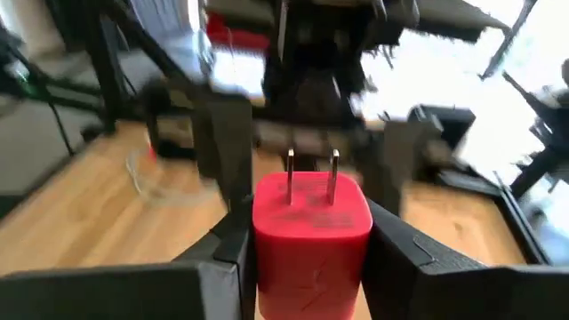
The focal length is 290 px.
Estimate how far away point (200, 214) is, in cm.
41.4
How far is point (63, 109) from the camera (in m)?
0.545
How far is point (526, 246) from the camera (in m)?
0.438
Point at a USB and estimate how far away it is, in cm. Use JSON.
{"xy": [311, 232], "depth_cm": 7.6}
